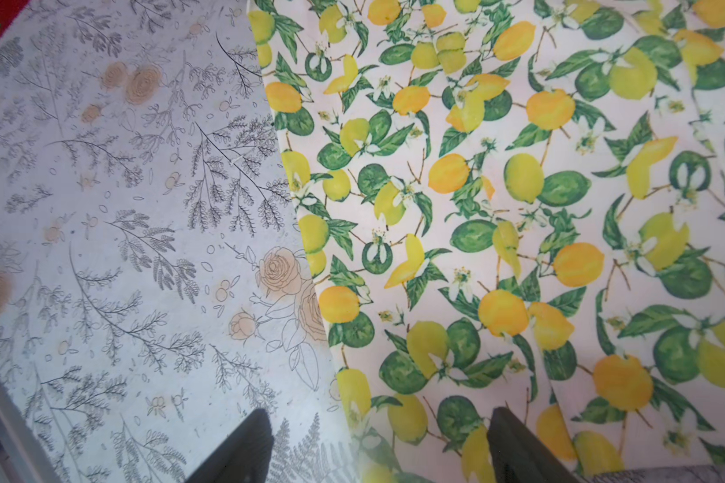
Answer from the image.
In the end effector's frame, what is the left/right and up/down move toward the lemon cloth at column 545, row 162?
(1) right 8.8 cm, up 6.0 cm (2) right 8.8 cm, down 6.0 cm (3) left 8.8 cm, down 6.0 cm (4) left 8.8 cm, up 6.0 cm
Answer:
1
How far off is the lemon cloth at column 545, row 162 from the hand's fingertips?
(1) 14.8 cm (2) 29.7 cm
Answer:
1
